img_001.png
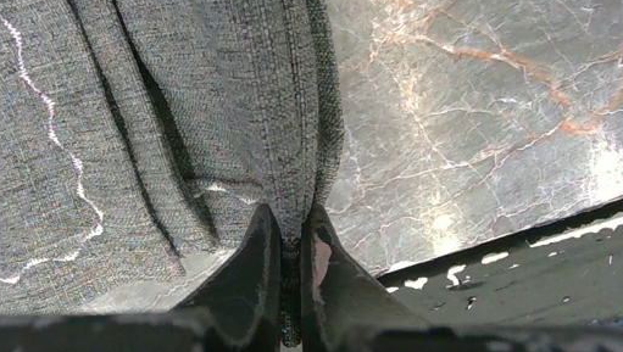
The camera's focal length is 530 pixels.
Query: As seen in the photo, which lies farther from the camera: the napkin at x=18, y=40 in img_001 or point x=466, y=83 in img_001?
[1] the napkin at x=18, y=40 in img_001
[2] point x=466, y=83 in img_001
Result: 2
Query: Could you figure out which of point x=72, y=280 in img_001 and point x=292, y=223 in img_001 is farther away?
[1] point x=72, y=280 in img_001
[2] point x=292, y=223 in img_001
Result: 1
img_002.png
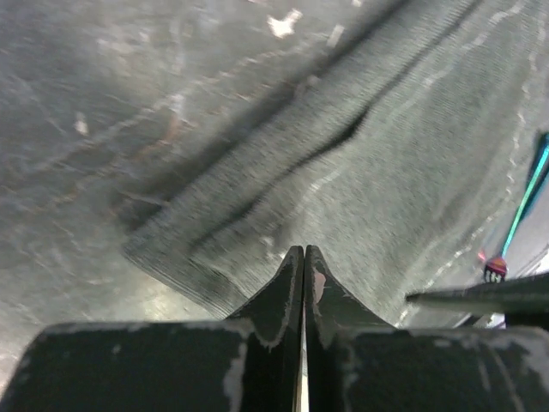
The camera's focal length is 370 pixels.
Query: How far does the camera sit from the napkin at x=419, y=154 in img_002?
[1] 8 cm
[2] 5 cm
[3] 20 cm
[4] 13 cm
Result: 3
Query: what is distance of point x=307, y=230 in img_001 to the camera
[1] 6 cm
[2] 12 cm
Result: 2
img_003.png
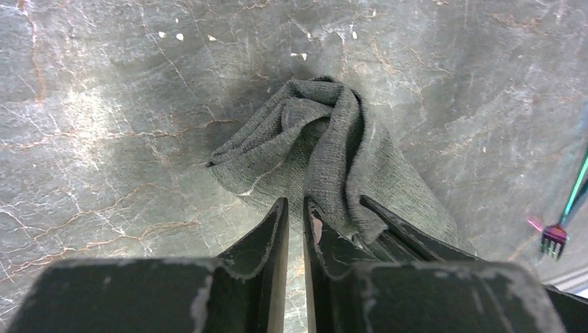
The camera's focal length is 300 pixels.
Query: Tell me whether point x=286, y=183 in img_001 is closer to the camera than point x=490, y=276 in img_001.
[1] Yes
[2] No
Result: 1
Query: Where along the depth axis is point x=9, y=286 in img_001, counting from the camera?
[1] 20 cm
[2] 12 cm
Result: 1
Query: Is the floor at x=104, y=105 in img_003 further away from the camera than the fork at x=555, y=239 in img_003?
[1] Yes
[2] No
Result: 2
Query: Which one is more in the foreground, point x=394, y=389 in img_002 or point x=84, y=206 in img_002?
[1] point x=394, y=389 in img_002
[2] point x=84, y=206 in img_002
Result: 1
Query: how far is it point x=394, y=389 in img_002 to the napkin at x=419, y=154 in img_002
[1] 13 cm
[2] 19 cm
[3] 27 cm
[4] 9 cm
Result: 2
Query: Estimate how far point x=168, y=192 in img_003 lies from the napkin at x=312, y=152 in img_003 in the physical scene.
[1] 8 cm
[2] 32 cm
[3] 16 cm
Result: 1
